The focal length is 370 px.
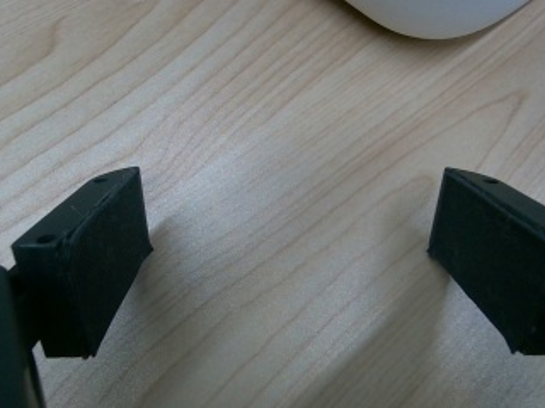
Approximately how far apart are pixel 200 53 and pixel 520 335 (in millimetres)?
122

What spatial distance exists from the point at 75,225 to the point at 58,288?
11mm

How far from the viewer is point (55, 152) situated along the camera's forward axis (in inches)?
4.46

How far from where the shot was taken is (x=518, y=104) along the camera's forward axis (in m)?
0.126

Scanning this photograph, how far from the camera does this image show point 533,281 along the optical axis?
2.61 inches

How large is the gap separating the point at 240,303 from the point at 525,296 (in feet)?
0.206

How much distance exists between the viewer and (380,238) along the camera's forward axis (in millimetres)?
106

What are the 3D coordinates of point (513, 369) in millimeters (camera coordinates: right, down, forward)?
(60, 42, 93)

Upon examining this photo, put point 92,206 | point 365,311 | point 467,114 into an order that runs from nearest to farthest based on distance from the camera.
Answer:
point 92,206 < point 365,311 < point 467,114

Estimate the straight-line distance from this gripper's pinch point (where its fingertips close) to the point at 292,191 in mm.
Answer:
4

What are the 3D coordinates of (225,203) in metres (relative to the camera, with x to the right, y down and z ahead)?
(-0.014, 0.000, 0.108)

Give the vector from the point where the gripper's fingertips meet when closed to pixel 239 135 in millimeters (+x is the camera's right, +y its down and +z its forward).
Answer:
(-14, -17, 10)

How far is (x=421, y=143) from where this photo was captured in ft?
0.389

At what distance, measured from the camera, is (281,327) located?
9.5cm

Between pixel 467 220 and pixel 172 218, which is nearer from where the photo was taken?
pixel 467 220

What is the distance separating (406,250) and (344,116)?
47mm

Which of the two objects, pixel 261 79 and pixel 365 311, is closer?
pixel 365 311

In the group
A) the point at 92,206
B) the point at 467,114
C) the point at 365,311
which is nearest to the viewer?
the point at 92,206

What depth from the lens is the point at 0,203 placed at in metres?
0.106

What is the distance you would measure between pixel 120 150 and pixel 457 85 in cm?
11.5

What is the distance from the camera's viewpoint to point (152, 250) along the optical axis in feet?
0.336

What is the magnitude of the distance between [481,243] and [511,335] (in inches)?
0.74

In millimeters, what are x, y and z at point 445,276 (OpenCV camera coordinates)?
(47, 20, 102)

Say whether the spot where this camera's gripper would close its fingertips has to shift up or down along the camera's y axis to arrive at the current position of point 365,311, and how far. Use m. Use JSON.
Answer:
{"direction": "down", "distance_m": 0.033}

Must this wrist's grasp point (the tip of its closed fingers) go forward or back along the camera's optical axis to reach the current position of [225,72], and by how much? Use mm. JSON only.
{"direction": "forward", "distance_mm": 19}

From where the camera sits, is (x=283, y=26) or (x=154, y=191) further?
(x=283, y=26)

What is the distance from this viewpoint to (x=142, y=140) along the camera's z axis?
116 millimetres
